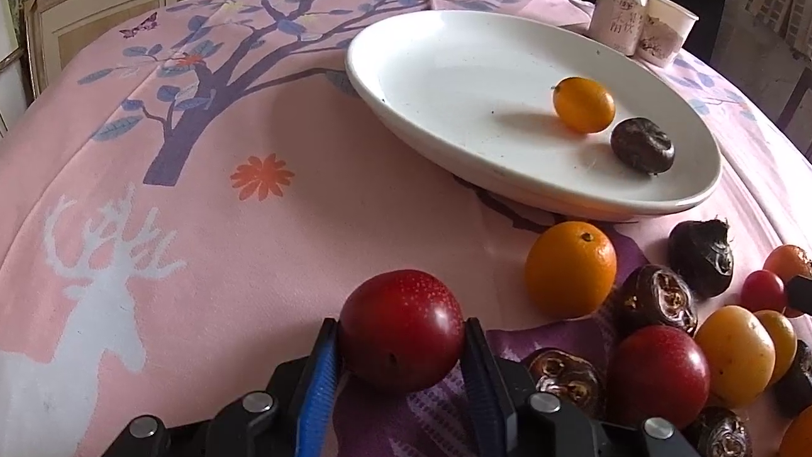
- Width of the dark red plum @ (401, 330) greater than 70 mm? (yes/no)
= no
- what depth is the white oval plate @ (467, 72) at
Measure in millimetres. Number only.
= 268
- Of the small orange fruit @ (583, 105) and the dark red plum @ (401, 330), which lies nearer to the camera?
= dark red plum
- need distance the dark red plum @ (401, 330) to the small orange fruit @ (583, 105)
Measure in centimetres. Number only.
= 18.3
